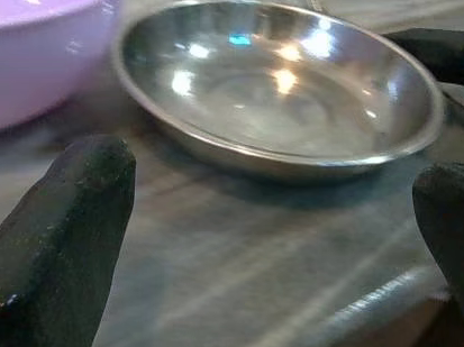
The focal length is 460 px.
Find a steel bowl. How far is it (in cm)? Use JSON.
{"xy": [275, 91], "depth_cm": 24.6}
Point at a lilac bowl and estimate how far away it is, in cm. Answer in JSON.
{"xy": [3, 1], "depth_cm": 21.8}
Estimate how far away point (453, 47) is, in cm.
25.6
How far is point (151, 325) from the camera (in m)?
0.131
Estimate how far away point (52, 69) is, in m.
0.158
